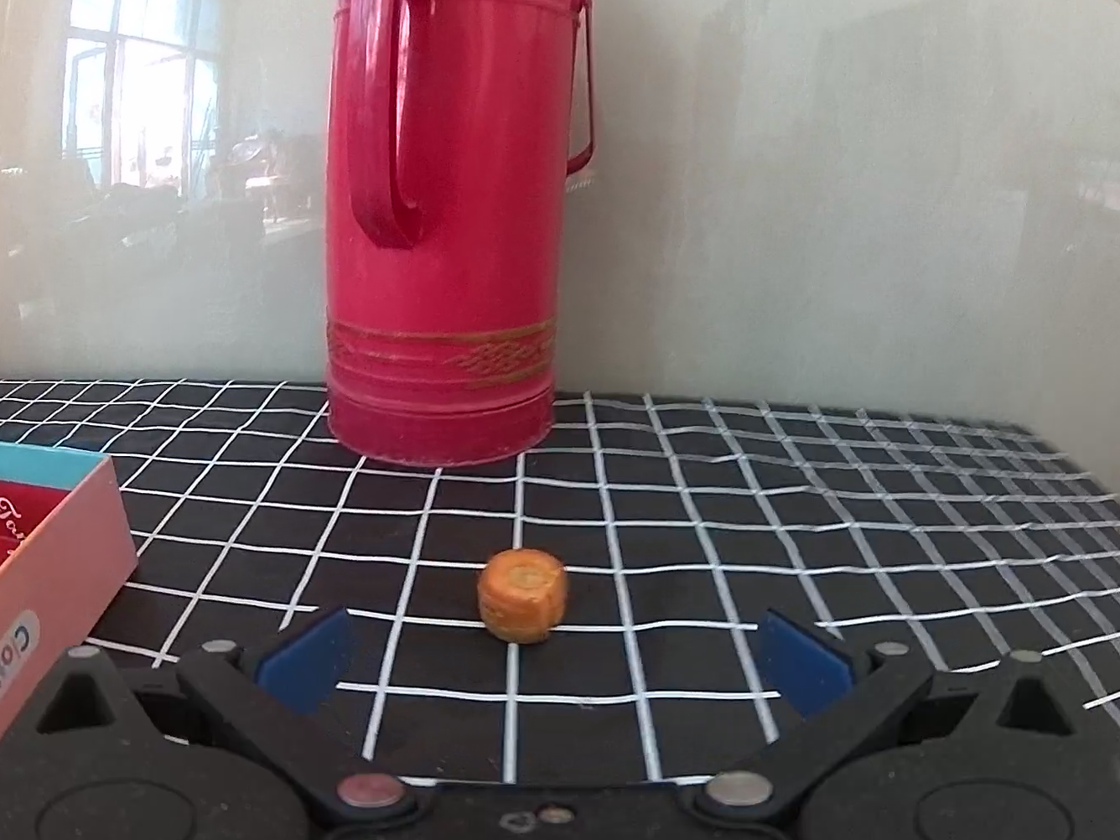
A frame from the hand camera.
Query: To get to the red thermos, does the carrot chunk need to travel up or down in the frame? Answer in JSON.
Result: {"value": "up"}
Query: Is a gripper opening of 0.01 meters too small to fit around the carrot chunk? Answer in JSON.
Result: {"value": true}
